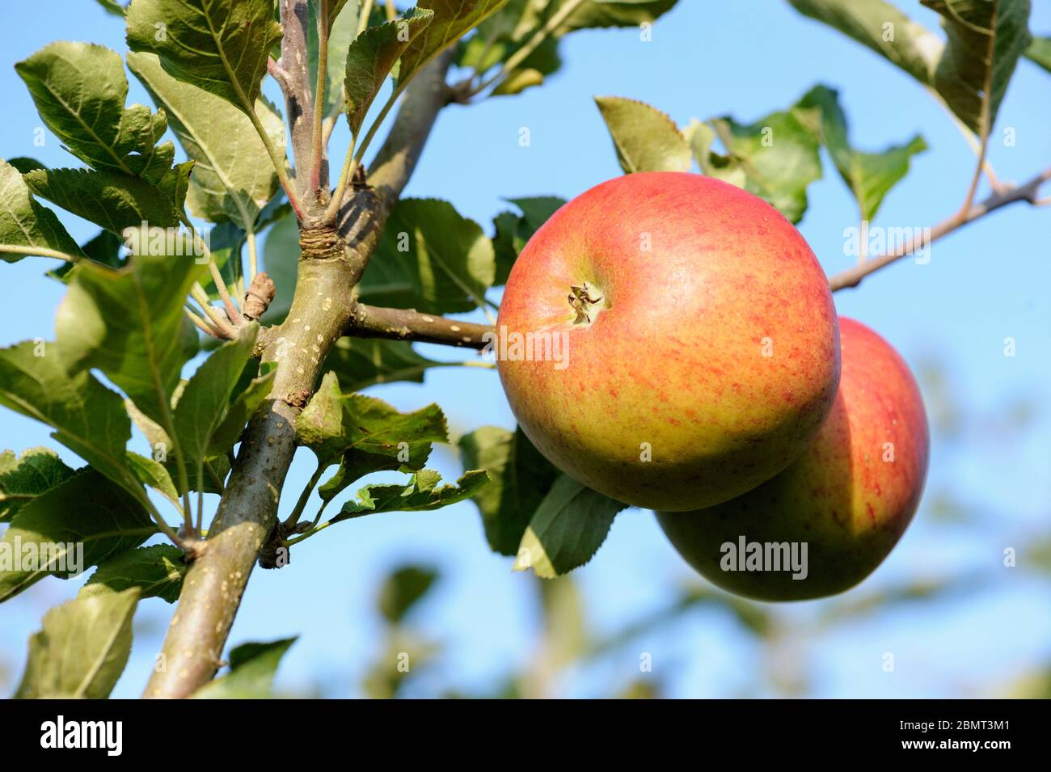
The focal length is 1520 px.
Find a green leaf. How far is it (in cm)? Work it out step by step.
Position in the image: (216, 144)
Edge pixels: (150, 53), (262, 207)
Size in pixels = √((262 − 150)² + (207 − 53)²) = 190 px
True size ≈ 5.2 cm
Distance from the camera = focal length × true size ÷ size in pixels = 1520 × 5.2 ÷ 190 = 41.6 cm
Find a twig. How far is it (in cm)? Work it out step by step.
Position in the image: (282, 410)
Edge pixels: (166, 693), (440, 58)
Size in pixels = √((440 − 166)² + (693 − 58)²) = 692 px
True size ≈ 15.5 cm
Distance from the camera = focal length × true size ÷ size in pixels = 1520 × 15.5 ÷ 692 = 34.0 cm
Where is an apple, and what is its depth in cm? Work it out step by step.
Position in the image: (669, 339)
Edge pixels: (512, 270), (827, 411)
Size in pixels = √((827 − 512)² + (411 − 270)²) = 345 px
True size ≈ 8.5 cm
Distance from the camera = focal length × true size ÷ size in pixels = 1520 × 8.5 ÷ 345 = 37.4 cm
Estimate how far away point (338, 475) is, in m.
0.354
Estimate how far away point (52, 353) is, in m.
0.308
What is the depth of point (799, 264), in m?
0.381
